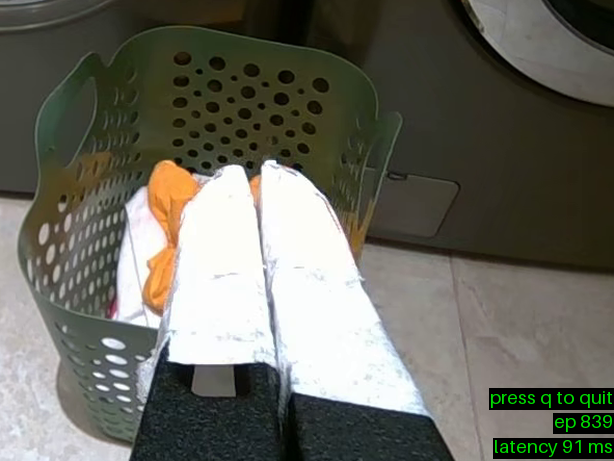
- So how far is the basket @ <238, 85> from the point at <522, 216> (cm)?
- Roughly 41.4 cm.
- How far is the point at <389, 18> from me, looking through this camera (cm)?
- Somewhere near 70.2 cm.
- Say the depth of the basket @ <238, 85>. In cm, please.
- It's about 75.8 cm away.
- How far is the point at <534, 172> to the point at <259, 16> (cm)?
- About 38.2 cm.
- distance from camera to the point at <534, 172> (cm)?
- The camera is 85.6 cm from the point at <534, 172>.
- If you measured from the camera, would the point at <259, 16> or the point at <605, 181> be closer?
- Going with the point at <259, 16>.
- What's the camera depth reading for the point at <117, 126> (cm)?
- 70.3 cm from the camera.
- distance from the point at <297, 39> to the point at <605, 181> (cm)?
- approx 41.4 cm
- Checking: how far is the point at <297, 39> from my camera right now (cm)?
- About 75.4 cm.
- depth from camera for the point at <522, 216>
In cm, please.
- About 92.1 cm.
